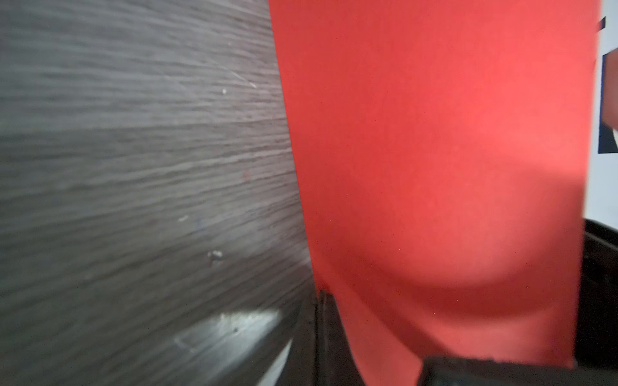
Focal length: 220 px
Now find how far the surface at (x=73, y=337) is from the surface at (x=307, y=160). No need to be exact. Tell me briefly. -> About 7 cm apart.
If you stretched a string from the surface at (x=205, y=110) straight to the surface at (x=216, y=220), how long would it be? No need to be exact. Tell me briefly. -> Just about 3 cm.
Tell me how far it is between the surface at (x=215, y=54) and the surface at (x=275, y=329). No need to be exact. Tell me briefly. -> approx 9 cm
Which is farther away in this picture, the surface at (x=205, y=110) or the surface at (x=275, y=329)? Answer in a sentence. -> The surface at (x=275, y=329) is more distant.
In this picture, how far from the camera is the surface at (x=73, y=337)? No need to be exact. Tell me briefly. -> Roughly 5 cm from the viewpoint.
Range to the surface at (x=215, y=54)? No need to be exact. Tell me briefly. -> Looks like 7 cm.
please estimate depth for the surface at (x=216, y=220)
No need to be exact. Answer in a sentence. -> It's 7 cm away.
